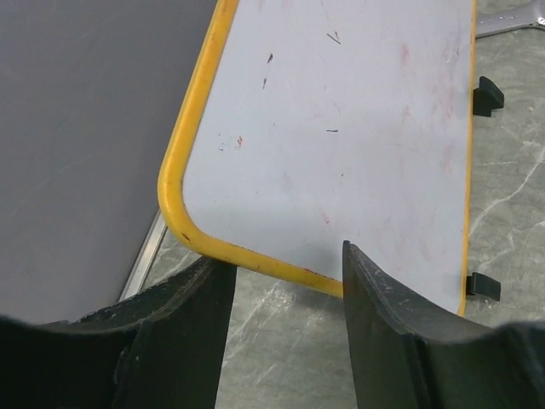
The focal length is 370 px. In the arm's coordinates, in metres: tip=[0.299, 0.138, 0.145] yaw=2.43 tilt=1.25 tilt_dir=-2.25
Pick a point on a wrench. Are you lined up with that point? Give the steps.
Wrench: pixel (522, 20)
Going straight down, the gripper lands at: (289, 249)
Error right in the image ≈ 0.190 m
Error up in the image ≈ 0.236 m
Image right, in the arm's axes = (cos(yaw), sin(yaw)) = (cos(2.43), sin(2.43)) = (-0.757, 0.653)
Image up, in the arm's axes = (-sin(yaw), cos(yaw)) = (-0.653, -0.757)
Move = error right · image right + error up · image up = 0.190 · (-0.757, 0.653) + 0.236 · (-0.653, -0.757) = (-0.298, -0.055) m
Goal = tip + move = (0.299, 0.138) + (-0.298, -0.055) = (0.001, 0.083) m
Distance to move = √((-0.298)² + (-0.055)²) = 0.303 m
Lined up (within 0.02 m)? 0.303 ≥ 0.02, so no
